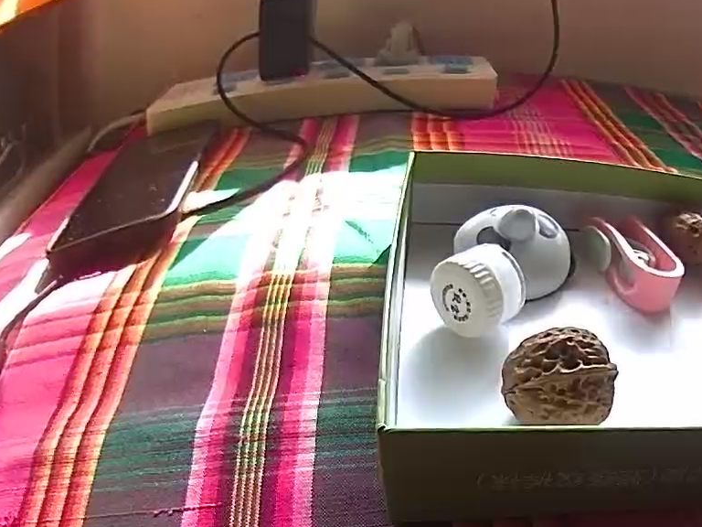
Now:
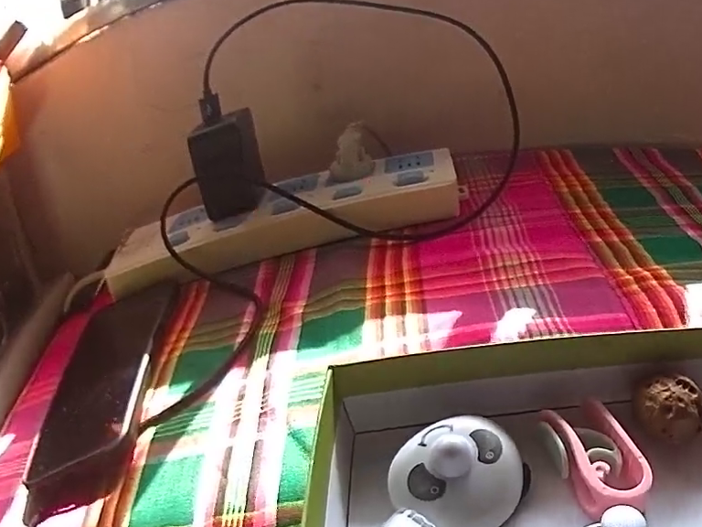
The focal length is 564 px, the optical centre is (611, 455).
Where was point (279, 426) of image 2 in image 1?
[333, 216]
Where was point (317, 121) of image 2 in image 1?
[366, 17]
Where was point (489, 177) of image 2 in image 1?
[517, 89]
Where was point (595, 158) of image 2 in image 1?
[610, 93]
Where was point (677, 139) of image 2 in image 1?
[681, 91]
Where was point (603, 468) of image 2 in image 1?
[642, 258]
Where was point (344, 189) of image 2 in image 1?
[392, 69]
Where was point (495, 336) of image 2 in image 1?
hidden
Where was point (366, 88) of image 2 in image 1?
out of view
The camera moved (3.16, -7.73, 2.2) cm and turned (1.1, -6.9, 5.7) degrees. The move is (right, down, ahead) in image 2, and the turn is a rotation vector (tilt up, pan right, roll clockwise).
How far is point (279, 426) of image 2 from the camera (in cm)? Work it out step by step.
In image 1: (333, 216)
Lens distortion: too large to triangulate
Estimated depth: about 20.3 cm
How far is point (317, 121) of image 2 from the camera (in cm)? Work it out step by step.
In image 1: (366, 17)
Lens distortion: too large to triangulate
Estimated depth: about 33.6 cm
